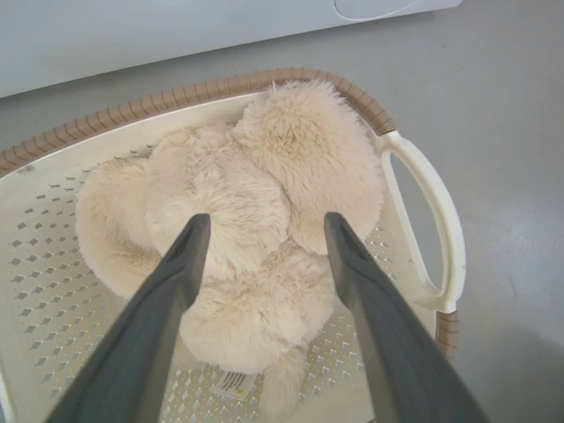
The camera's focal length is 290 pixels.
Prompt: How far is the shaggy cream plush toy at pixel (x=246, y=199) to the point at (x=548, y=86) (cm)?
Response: 43.0 cm

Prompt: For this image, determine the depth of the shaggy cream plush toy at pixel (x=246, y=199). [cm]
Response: 18.0 cm

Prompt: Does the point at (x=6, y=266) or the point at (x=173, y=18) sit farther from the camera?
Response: the point at (x=173, y=18)

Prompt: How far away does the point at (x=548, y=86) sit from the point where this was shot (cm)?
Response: 35.6 cm

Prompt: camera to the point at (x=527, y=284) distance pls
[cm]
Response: 35.4 cm

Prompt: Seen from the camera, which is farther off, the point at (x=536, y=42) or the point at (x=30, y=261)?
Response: the point at (x=536, y=42)

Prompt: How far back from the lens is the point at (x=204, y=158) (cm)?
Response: 18.3 cm

